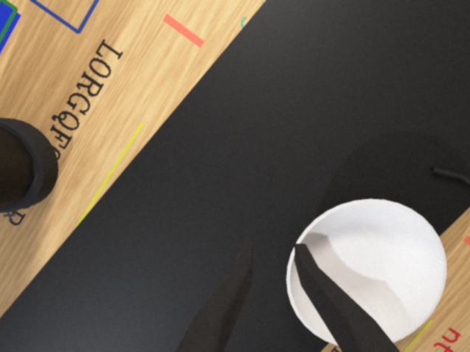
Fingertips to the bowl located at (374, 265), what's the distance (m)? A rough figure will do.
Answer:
0.18 m
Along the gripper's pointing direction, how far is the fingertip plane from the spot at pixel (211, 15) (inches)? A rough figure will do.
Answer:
5 in
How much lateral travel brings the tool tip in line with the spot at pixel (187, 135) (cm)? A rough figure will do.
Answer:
Left: 8 cm
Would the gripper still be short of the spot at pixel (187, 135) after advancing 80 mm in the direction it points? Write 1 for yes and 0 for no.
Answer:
1
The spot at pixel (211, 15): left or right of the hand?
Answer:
Left
